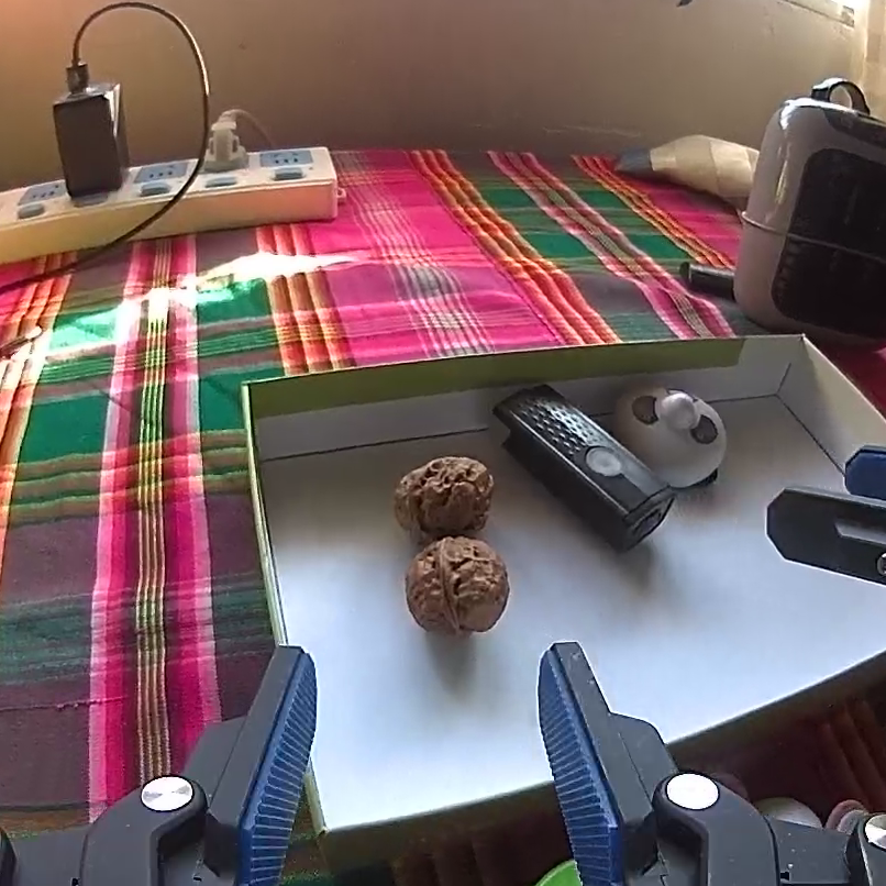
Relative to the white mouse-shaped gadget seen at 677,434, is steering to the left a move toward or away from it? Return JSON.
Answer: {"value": "away from"}
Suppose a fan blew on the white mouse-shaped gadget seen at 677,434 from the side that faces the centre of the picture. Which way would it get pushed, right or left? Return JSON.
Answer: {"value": "right"}
